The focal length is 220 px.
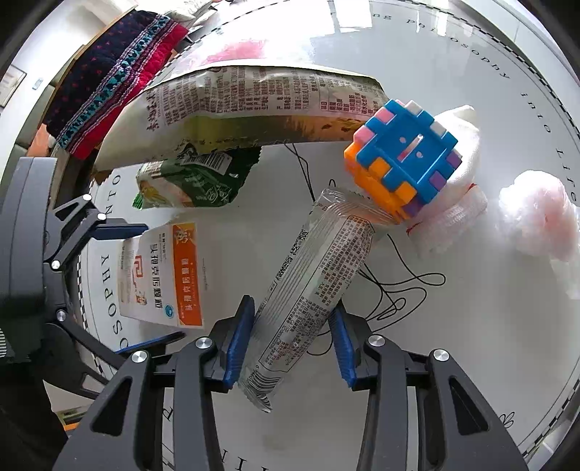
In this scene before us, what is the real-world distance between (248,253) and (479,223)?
0.168m

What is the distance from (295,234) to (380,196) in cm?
7.1

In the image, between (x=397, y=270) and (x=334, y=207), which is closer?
(x=334, y=207)

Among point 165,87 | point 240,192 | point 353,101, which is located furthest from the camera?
point 240,192

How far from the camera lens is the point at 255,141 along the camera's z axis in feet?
0.358

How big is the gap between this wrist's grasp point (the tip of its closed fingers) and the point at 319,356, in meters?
0.040

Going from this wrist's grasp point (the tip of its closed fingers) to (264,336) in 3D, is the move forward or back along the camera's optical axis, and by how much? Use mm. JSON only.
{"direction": "back", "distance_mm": 25}

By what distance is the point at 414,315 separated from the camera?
119 mm

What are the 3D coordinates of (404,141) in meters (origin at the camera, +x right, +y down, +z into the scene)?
(0.045, -0.042, 0.074)

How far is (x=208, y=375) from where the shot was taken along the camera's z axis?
2.44 inches

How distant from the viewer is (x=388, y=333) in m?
0.122

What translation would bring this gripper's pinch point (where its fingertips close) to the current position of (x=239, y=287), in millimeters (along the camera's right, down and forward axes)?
(-38, -7, 25)

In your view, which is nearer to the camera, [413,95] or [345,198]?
[345,198]

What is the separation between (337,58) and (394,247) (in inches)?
7.87

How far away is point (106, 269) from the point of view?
0.687 ft

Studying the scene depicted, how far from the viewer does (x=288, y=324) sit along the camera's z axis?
3.85 inches

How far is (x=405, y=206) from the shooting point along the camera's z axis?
8.3 cm

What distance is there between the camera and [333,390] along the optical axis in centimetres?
12.4

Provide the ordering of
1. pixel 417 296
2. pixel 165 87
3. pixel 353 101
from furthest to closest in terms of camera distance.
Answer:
pixel 417 296
pixel 353 101
pixel 165 87

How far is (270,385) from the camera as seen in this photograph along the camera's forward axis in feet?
0.341

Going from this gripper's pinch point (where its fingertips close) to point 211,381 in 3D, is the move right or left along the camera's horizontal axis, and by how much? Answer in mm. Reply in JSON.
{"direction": "left", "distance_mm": 28}

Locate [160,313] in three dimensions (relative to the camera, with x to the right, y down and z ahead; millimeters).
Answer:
(-93, 48, 133)

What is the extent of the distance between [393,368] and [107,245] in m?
0.318

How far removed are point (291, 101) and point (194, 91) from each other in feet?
0.158

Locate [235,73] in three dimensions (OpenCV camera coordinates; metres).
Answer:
(-0.027, -0.083, 0.081)

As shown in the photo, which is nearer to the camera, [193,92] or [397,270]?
[193,92]

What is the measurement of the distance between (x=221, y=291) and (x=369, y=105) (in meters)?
0.157
